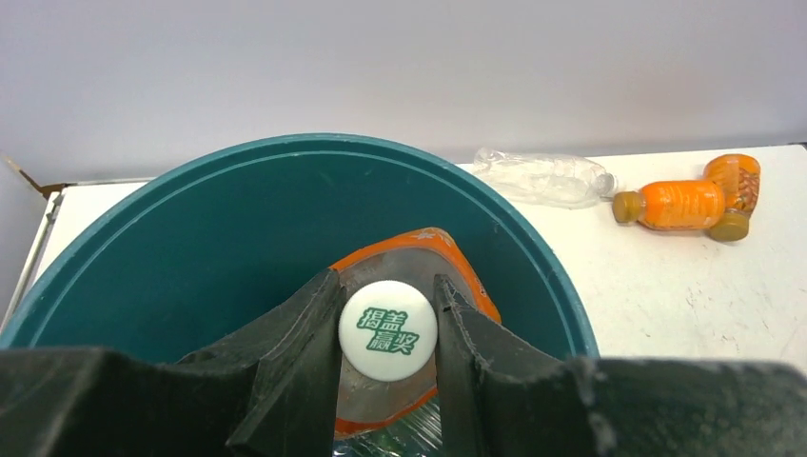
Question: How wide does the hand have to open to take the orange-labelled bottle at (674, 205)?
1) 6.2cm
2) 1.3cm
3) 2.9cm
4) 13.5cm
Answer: 1)

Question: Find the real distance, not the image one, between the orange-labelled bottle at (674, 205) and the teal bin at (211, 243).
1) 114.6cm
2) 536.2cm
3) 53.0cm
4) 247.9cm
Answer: 3)

